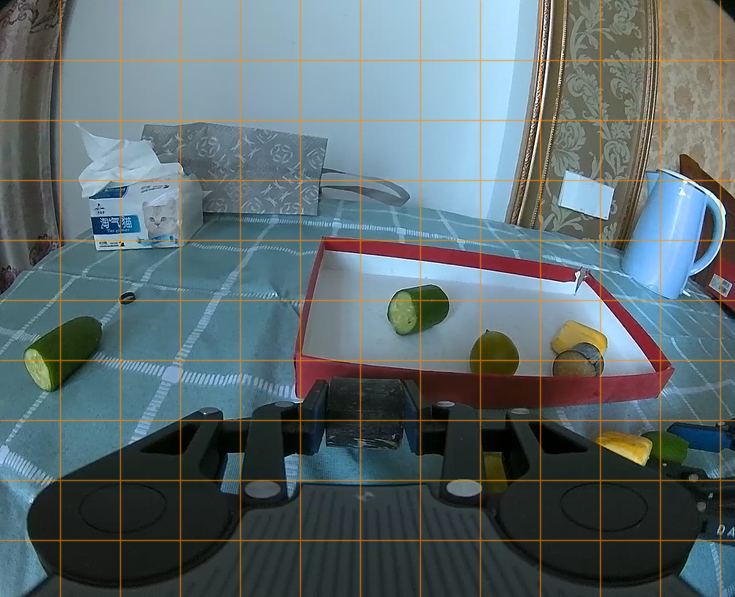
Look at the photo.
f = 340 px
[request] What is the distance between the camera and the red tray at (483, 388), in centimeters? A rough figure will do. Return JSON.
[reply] {"estimate_cm": 19}
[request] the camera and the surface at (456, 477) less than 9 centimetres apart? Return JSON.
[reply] {"estimate": true}
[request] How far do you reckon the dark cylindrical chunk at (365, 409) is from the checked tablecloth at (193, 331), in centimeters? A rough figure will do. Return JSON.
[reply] {"estimate_cm": 17}
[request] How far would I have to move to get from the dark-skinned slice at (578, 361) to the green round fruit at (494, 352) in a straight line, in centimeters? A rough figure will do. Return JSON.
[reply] {"estimate_cm": 7}
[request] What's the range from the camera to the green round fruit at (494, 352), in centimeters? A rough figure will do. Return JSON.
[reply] {"estimate_cm": 21}
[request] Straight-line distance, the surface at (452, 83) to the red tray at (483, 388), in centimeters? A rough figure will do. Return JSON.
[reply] {"estimate_cm": 74}
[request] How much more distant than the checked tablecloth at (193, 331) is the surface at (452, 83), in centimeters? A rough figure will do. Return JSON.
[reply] {"estimate_cm": 41}
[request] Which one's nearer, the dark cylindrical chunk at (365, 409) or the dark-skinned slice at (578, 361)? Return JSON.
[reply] {"estimate": "dark cylindrical chunk"}
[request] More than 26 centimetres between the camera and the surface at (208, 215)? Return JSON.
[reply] {"estimate": true}
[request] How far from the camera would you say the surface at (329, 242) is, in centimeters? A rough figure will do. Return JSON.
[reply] {"estimate_cm": 34}
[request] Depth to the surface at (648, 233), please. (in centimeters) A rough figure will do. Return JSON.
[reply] {"estimate_cm": 47}
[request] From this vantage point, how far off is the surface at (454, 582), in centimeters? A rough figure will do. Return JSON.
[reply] {"estimate_cm": 4}
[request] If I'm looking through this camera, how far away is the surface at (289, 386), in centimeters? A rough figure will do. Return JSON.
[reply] {"estimate_cm": 21}
